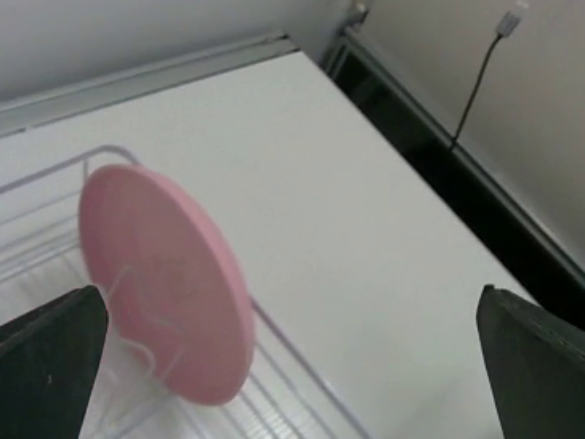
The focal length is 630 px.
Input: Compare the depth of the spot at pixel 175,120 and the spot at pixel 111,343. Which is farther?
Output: The spot at pixel 175,120 is more distant.
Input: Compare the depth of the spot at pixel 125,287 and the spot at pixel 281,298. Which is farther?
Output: The spot at pixel 281,298 is more distant.
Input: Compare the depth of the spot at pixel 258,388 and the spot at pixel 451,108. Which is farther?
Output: The spot at pixel 451,108 is more distant.
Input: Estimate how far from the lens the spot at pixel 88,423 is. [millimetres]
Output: Depth: 510 mm.
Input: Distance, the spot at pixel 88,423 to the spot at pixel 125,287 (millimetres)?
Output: I get 115 mm.
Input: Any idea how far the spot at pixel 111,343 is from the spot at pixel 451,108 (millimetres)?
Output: Around 676 mm.
